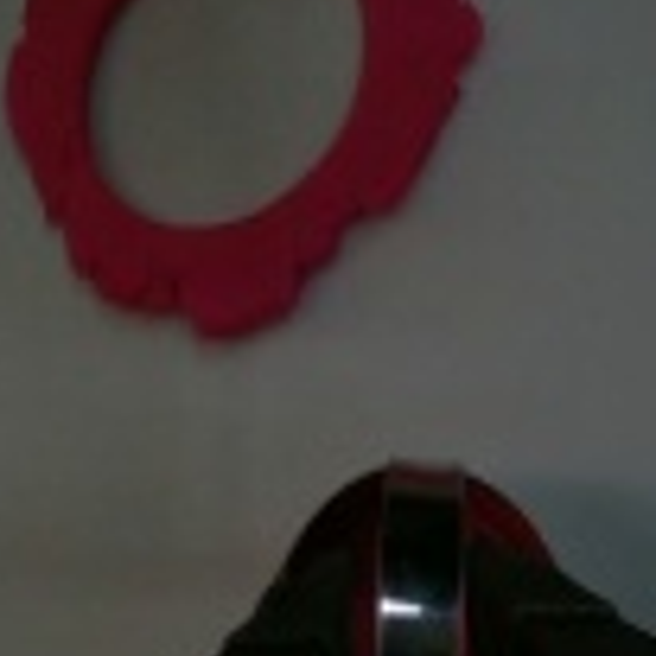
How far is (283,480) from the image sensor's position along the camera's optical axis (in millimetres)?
207

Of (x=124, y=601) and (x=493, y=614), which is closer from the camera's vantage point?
(x=493, y=614)

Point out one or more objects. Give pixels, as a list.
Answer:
- ring (245, 85)

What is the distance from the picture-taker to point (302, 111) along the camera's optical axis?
225mm

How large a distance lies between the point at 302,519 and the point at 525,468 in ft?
0.153

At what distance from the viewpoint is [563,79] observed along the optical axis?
0.724 ft

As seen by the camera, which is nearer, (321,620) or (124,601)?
(321,620)

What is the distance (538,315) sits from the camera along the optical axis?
0.210m

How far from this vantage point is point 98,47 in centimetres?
23.2

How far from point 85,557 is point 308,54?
96 mm

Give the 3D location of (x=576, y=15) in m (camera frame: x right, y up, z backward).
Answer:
(0.054, 0.051, -0.224)

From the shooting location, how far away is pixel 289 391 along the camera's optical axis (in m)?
0.211

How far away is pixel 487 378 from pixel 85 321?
0.087 meters

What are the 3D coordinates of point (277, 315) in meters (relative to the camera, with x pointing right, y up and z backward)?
(-0.011, 0.002, -0.215)

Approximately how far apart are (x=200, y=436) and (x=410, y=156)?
0.063 m

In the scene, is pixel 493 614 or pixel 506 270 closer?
pixel 493 614

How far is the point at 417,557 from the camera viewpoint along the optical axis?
14.2cm

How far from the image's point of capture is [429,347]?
0.211m
